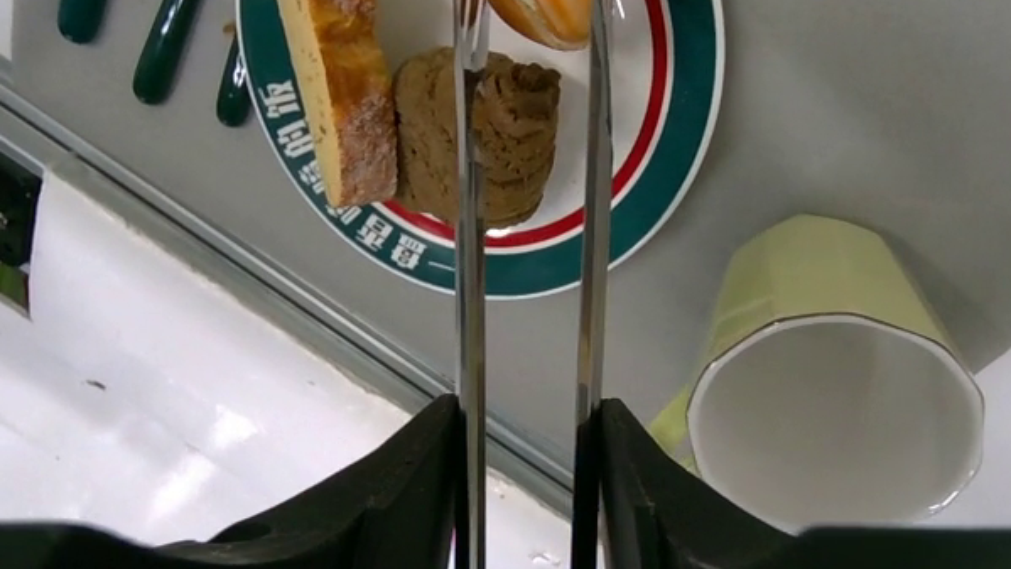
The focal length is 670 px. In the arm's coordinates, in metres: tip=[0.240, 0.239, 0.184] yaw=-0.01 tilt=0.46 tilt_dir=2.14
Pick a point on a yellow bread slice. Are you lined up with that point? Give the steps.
Yellow bread slice: pixel (329, 41)
Spot straight below the gripper: (636, 209)
Gap right in the picture ≈ -0.095 m
Gap up in the picture ≈ 0.067 m
Picture right, in the arm's axes = (cos(yaw), sin(yaw)) = (cos(-0.01), sin(-0.01)) = (1.000, -0.010)
Picture up, in the arm's axes = (-sin(yaw), cos(yaw)) = (0.010, 1.000)
Move = gap right × picture right + gap up × picture up = -0.095 × (1.000, -0.010) + 0.067 × (0.010, 1.000) = (-0.094, 0.068) m
Goal = tip + move = (0.240, 0.239) + (-0.094, 0.068) = (0.146, 0.307) m
Distance to move = √((-0.094)² + 0.068²) = 0.116 m
Lined up (within 0.02 m)? 0.116 ≥ 0.02, so no
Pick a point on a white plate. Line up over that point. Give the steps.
White plate: pixel (675, 127)
Spot straight below the gripper: (636, 209)
Gap right in the picture ≈ 0.014 m
Gap up in the picture ≈ 0.033 m
Picture right, in the arm's axes = (cos(yaw), sin(yaw)) = (cos(-0.01), sin(-0.01)) = (1.000, -0.010)
Picture up, in the arm's axes = (-sin(yaw), cos(yaw)) = (0.010, 1.000)
Move = gap right × picture right + gap up × picture up = 0.014 × (1.000, -0.010) + 0.033 × (0.010, 1.000) = (0.014, 0.033) m
Goal = tip + move = (0.240, 0.239) + (0.014, 0.033) = (0.254, 0.272) m
Distance to move = √(0.014² + 0.033²) = 0.036 m
Lined up already (within 0.02 m)? 0.036 ≥ 0.02, so no
